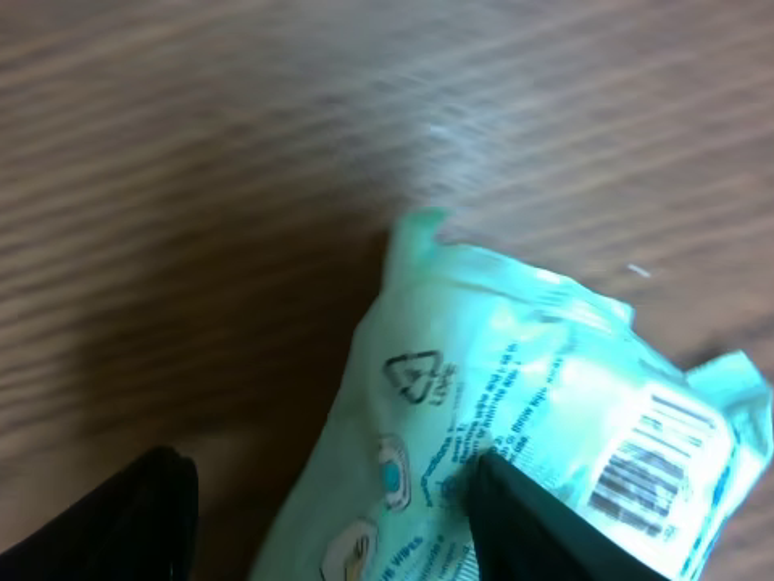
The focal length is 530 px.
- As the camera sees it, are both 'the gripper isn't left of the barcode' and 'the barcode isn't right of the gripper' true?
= no
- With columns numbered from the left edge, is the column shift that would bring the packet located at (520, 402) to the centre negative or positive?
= negative
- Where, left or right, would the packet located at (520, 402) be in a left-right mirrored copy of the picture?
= left
